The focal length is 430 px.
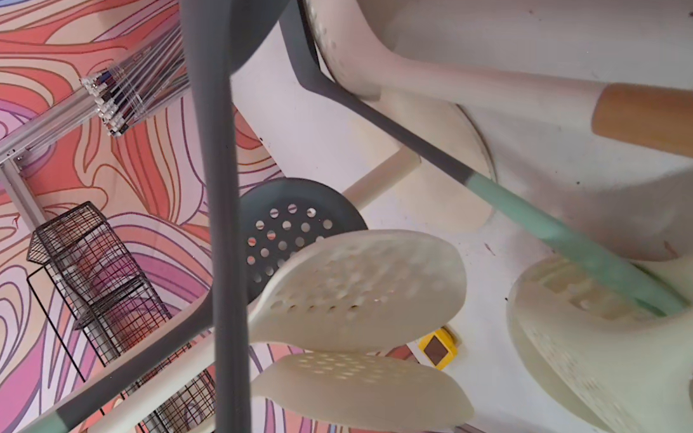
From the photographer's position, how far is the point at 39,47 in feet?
1.682

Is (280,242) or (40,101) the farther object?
(40,101)

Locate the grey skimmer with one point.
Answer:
(222, 248)

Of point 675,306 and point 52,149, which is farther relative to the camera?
point 52,149

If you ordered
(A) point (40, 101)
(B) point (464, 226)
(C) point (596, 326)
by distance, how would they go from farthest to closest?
(A) point (40, 101)
(B) point (464, 226)
(C) point (596, 326)

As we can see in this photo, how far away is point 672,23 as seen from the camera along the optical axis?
19.2 cm

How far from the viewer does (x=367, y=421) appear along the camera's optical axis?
0.657 feet

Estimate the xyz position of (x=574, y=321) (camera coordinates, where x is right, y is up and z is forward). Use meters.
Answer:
(0.100, -0.046, 0.233)

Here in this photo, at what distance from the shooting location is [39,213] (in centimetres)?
58.7

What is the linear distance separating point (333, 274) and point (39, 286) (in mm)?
604

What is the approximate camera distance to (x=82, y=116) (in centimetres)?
65.0

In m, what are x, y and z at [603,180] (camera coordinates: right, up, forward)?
(0.123, 0.017, 0.256)

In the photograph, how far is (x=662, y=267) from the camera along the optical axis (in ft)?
0.796

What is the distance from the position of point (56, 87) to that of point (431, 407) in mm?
694

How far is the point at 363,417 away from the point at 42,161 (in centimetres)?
69.8

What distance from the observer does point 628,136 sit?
0.168 metres

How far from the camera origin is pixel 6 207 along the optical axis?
0.599m

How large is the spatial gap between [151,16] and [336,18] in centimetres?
53.0
